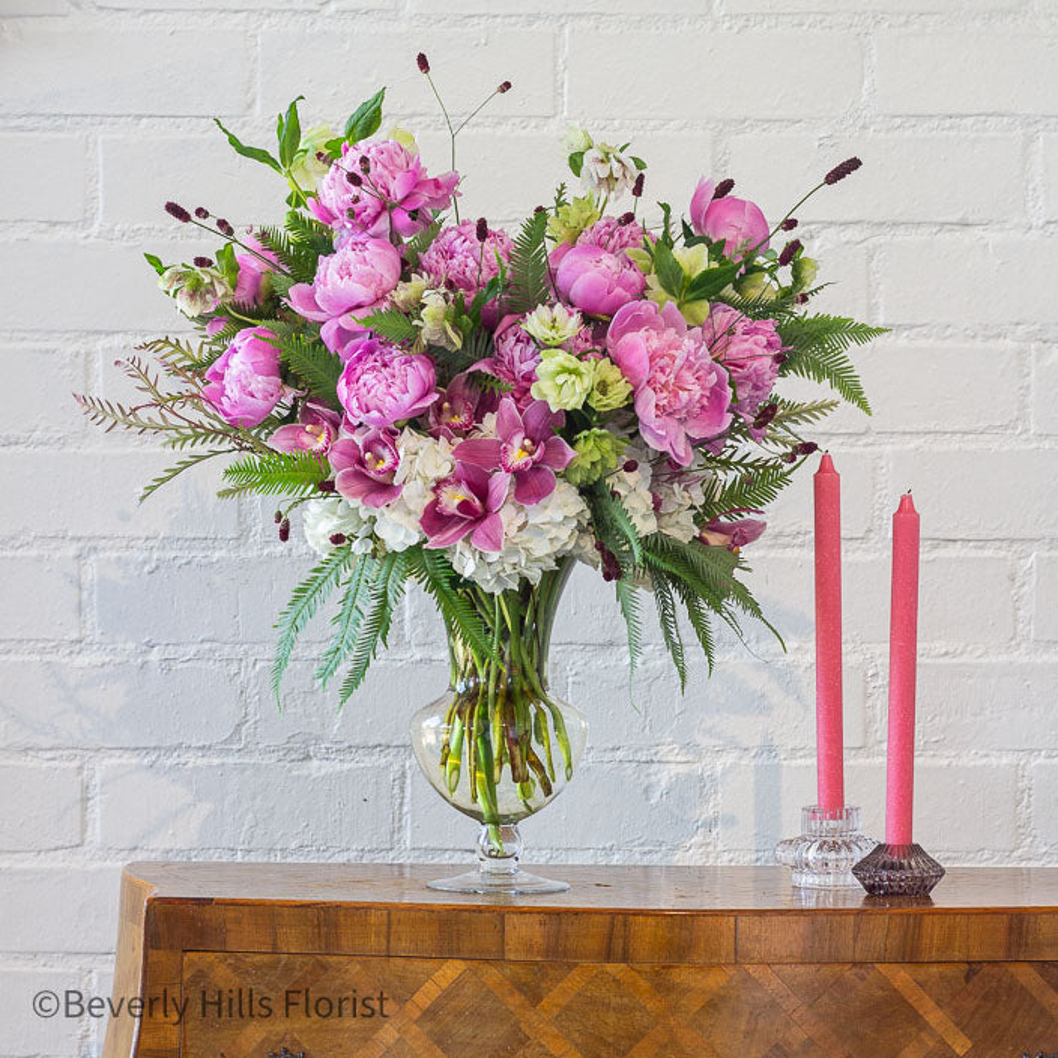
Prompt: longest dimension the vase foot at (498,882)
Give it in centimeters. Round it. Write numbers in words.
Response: Eleven centimetres.

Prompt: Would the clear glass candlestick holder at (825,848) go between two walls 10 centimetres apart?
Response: Yes.

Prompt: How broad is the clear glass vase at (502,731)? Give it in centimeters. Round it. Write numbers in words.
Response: Fourteen centimetres.

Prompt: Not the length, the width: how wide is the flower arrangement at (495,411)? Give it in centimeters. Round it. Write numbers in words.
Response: Fifty-two centimetres.

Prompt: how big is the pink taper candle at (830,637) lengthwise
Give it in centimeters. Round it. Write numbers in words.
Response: Twenty-seven centimetres.

